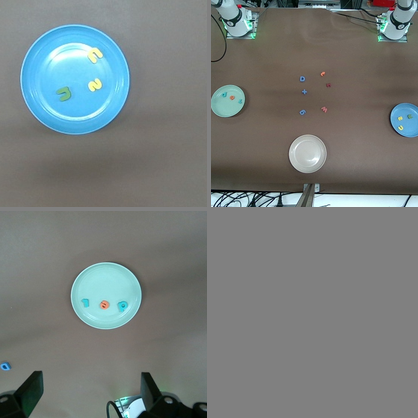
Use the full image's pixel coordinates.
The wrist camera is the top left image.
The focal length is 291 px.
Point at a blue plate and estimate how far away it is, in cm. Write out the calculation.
Position in the image: (65, 112)
Endpoints: (20, 80), (129, 80)
Span in pixels = 129 - 20 = 109 px
Real span ≈ 19.8 cm
Distance from the camera = focal length * real span / span in pixels = 291 * 19.8 / 109 = 52.9 cm
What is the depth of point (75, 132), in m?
0.546
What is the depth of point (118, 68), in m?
0.530
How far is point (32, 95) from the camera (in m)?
0.539
